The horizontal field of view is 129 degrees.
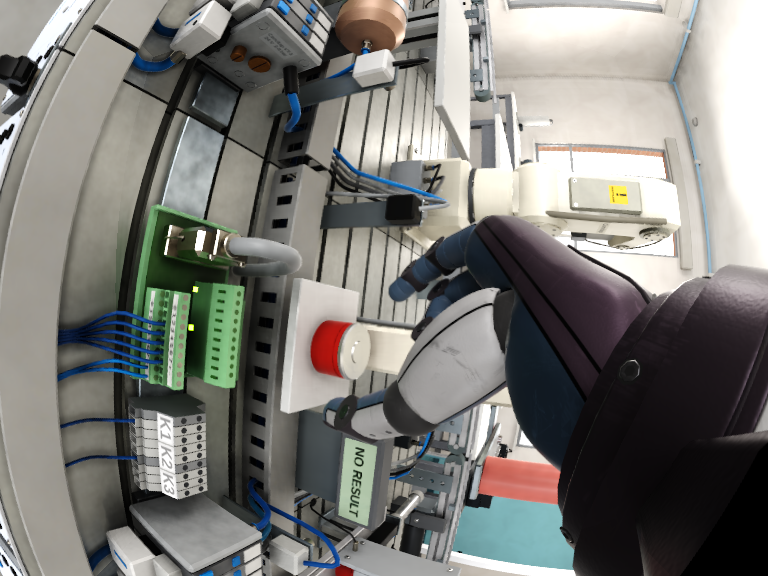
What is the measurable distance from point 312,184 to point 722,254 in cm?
422.9

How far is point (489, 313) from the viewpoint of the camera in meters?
0.075

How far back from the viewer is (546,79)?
12.484 feet

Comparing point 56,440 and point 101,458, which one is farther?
point 101,458

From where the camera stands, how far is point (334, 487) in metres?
0.253

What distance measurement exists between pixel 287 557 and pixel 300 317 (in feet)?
0.558

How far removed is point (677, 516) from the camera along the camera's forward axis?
0.042 ft

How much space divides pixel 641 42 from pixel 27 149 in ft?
16.734

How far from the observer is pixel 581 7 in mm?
2444

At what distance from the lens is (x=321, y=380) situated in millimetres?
241

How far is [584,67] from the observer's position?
3.398 meters

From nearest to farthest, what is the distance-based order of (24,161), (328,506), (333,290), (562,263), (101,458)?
(562,263), (24,161), (101,458), (333,290), (328,506)

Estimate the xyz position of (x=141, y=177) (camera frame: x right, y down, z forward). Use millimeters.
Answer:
(-150, -68, 167)

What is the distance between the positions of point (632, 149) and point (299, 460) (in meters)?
4.790

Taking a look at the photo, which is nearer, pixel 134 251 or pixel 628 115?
pixel 134 251

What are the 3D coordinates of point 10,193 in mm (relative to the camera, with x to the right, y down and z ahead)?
(-188, -48, 92)

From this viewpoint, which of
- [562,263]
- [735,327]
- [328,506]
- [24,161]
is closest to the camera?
[735,327]

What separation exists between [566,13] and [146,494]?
4.664 m

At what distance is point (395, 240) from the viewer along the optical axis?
523 mm

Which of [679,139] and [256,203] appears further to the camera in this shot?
[679,139]

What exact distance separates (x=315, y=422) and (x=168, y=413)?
136mm

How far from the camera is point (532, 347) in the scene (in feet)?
0.197

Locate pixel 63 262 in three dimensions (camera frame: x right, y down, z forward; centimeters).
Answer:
(-14.5, -1.2, 10.6)
